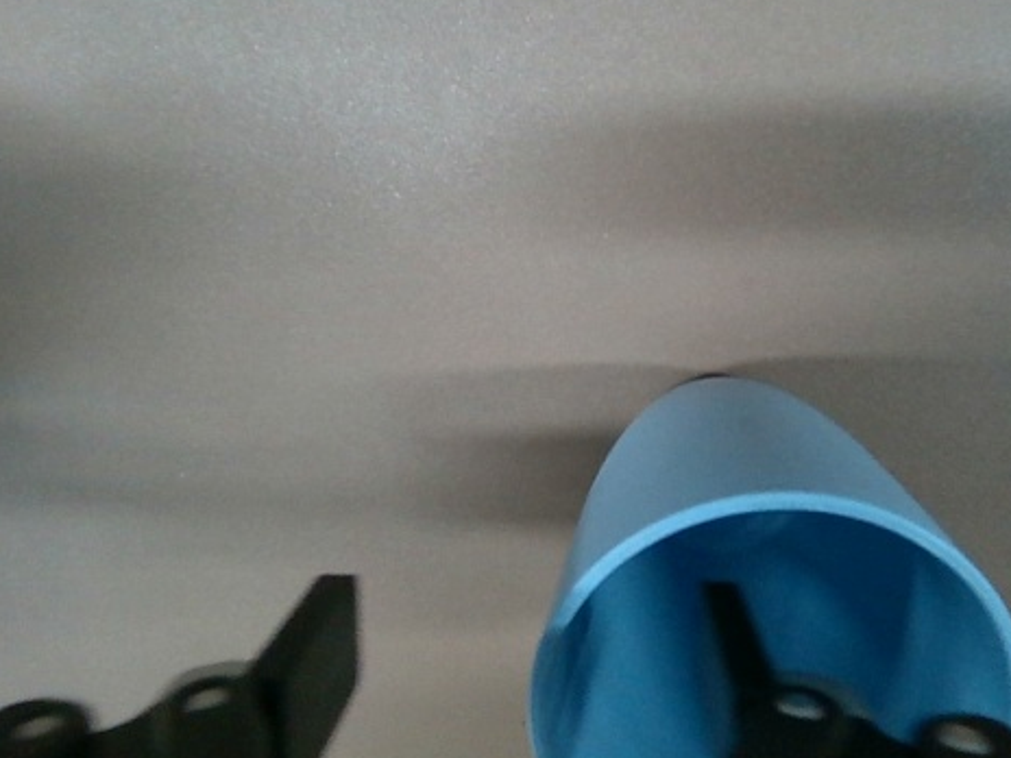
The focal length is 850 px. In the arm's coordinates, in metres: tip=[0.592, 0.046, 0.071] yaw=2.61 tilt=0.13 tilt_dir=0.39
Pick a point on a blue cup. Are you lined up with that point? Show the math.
Blue cup: pixel (731, 484)
Where the gripper would land: (564, 499)
Error right in the image ≈ 0.036 m
Error up in the image ≈ 0.045 m
Image right, in the arm's axes = (cos(yaw), sin(yaw)) = (cos(2.61), sin(2.61)) = (-0.862, 0.507)
Image up, in the arm's axes = (-sin(yaw), cos(yaw)) = (-0.507, -0.862)
Move = error right × image right + error up × image up = 0.036 × (-0.862, 0.507) + 0.045 × (-0.507, -0.862) = (-0.054, -0.021) m
Goal = tip + move = (0.592, 0.046) + (-0.054, -0.021) = (0.538, 0.025) m
Length of the move = √((-0.054)² + (-0.021)²) = 0.058 m
Lined up (within 0.02 m)? 0.058 ≥ 0.02, so no
